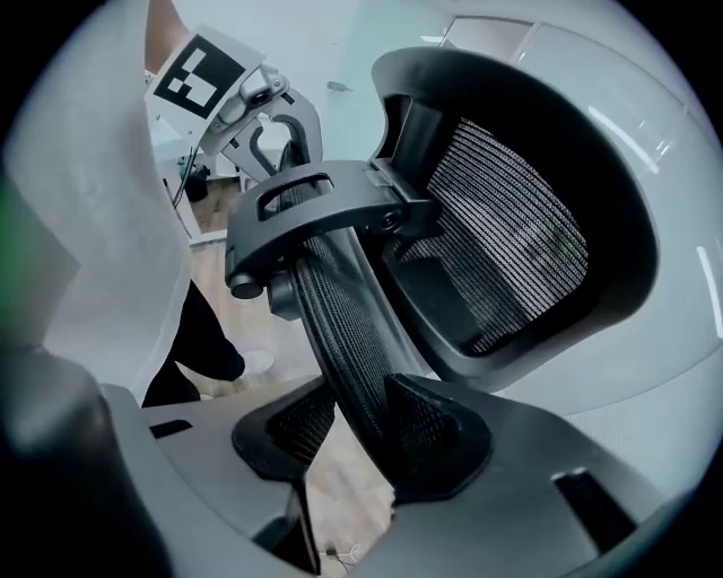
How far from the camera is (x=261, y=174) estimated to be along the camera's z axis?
0.16 m

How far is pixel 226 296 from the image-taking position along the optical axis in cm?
74.7

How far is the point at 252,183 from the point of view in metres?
1.22

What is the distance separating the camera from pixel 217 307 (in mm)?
706

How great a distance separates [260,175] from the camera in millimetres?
158

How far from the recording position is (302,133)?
143 mm

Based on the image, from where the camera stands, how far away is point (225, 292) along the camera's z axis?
753 mm
